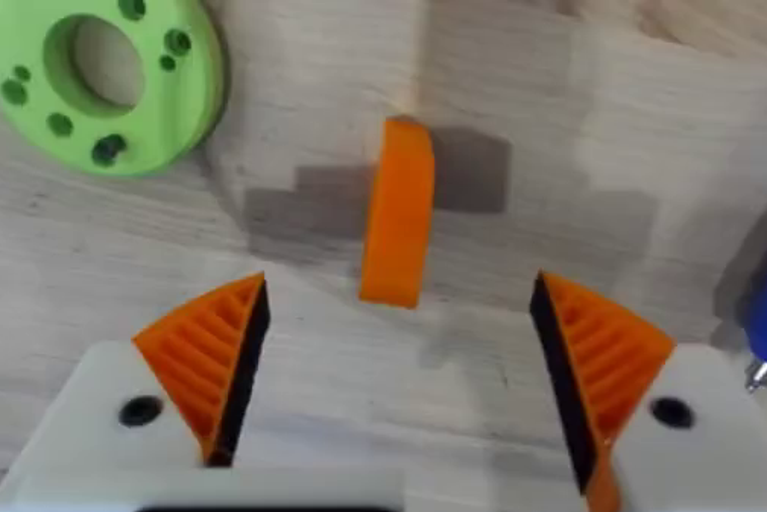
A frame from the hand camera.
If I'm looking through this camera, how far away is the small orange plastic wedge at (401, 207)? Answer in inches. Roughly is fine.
7 in.
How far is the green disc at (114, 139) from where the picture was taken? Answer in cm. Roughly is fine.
22 cm.
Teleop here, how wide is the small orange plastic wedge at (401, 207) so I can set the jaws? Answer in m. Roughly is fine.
0.02 m.
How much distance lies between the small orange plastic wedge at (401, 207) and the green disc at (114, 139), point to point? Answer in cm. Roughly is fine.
12 cm.
